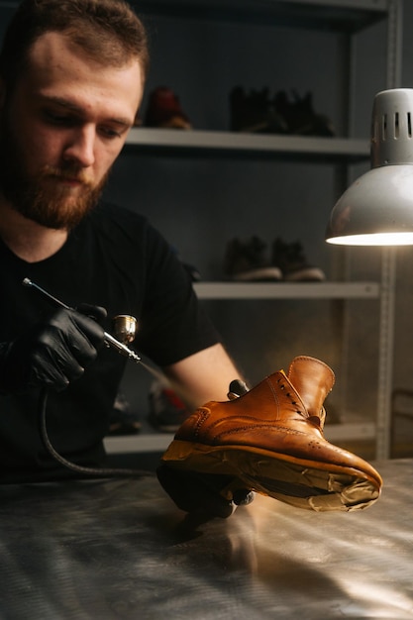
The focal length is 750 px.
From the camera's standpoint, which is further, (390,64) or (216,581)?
(390,64)

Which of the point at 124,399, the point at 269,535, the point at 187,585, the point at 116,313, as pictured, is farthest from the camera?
the point at 124,399

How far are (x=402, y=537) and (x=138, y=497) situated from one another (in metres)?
0.33

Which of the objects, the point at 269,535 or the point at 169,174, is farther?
the point at 169,174

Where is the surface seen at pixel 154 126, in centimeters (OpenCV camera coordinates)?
(-15, -53, 217)

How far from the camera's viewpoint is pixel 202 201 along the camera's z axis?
2600mm

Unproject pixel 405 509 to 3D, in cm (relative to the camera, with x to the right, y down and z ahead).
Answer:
(24, 24, 90)

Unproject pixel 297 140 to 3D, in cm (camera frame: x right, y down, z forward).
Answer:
(27, -49, 217)

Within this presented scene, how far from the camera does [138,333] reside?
4.80 ft

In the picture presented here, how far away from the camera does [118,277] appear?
139 centimetres

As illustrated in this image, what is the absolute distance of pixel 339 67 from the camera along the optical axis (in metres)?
2.68

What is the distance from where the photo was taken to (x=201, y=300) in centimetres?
260

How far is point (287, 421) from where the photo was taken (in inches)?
28.8

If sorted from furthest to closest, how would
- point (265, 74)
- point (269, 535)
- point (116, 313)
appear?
point (265, 74) > point (116, 313) > point (269, 535)

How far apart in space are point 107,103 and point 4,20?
54.3 inches

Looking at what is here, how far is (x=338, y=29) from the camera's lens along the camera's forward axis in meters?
2.65

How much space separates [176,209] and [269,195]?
342mm

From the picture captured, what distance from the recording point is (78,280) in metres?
1.34

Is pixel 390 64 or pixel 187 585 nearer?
pixel 187 585

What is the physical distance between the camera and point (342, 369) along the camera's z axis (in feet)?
8.85

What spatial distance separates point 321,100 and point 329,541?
217 cm

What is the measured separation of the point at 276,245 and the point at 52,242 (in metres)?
1.19

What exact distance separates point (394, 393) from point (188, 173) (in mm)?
1036
